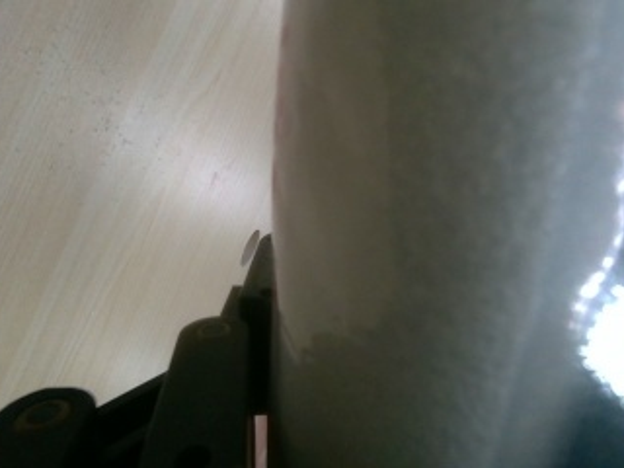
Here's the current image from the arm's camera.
is pixel (156,221) further away than 60 centimetres from cam nope
Which is closest to the camera between pixel (141,348) and pixel (129,106)? pixel (129,106)
Pixel (123,305) — depth? Roughly is fine. 29 centimetres
Where along the depth axis is pixel (205,160), counting from the camera? Roughly is fine. 32 centimetres
When you look at this picture and think about how far things are from the camera, which would you say is nearer, pixel (217,361) or pixel (100,285)? pixel (217,361)
Kindly provide the distance between pixel (217,361) and pixel (100,285). Roughly is fine. 22 centimetres
How far is pixel (141,348) away from pixel (129,106)? Roughly is fine. 21 centimetres
